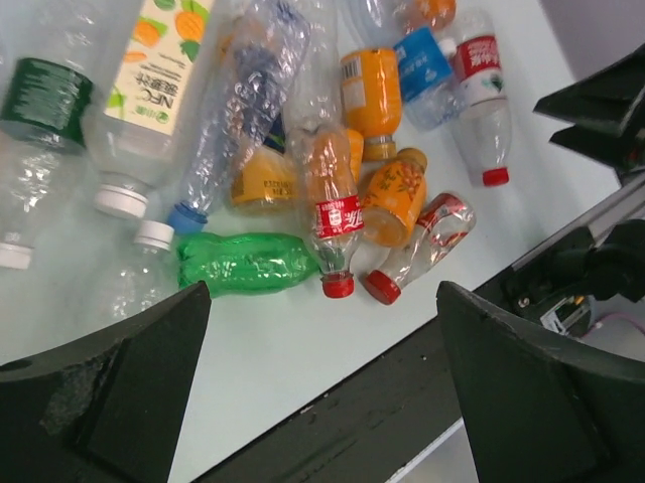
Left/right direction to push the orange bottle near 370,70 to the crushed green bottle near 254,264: left.
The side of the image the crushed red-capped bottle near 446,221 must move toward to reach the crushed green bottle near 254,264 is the left.
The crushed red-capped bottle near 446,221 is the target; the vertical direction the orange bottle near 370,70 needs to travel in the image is down.
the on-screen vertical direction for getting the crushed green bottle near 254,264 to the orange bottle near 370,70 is up
